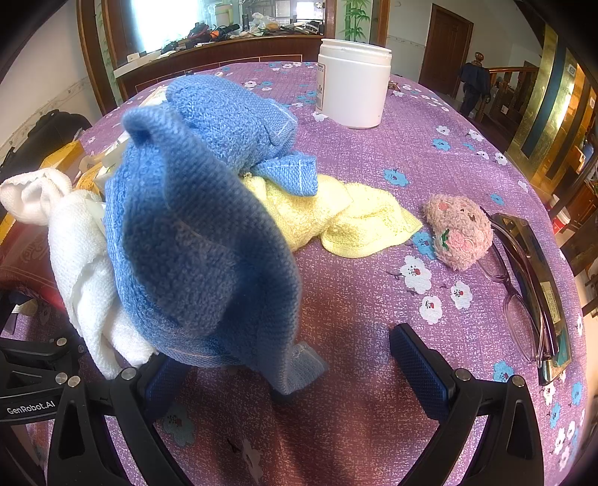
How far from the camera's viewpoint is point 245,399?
0.10 metres

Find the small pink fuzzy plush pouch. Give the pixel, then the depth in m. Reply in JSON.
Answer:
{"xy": [459, 232], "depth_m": 0.128}

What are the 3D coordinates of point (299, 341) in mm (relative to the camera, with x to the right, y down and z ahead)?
(2, 43, 112)

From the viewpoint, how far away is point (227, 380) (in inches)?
3.96

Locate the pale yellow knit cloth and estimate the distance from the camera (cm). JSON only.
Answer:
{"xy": [351, 221], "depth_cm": 14.1}

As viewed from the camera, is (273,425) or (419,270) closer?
(273,425)

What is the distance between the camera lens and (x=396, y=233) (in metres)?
0.15

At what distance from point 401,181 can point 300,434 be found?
0.21 metres

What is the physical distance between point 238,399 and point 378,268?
111 millimetres

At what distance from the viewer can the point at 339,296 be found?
0.422 feet

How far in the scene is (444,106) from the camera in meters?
0.34

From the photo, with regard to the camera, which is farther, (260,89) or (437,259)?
(260,89)

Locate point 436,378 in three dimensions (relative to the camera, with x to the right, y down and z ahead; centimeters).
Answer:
(5.1, 4.4, 6.3)

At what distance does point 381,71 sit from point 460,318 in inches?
9.69

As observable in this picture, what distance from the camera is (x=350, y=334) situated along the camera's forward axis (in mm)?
115

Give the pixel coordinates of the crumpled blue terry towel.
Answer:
(202, 232)

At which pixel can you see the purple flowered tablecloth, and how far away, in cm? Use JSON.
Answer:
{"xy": [373, 299], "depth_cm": 12.6}

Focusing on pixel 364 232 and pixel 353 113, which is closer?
pixel 364 232

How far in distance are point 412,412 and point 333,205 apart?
0.12 metres

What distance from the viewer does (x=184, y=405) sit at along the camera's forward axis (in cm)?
9.1

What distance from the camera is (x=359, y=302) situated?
0.413 ft
